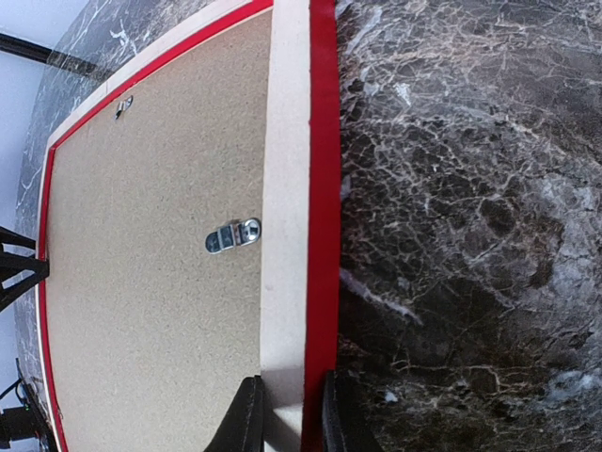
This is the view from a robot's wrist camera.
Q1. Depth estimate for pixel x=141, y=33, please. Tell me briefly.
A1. It's 8.2 in away.

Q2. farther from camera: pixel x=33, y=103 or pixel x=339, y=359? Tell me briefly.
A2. It's pixel x=33, y=103.

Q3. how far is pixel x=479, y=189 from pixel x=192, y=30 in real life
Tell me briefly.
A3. approx 5.9 in

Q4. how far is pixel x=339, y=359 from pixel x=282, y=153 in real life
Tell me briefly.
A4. Just about 2.6 in.

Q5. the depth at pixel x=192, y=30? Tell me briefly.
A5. I'd estimate 5.5 in.

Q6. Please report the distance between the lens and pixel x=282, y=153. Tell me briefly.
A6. Roughly 3.7 in from the viewpoint.

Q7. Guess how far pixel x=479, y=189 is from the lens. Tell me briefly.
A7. About 3.1 in.

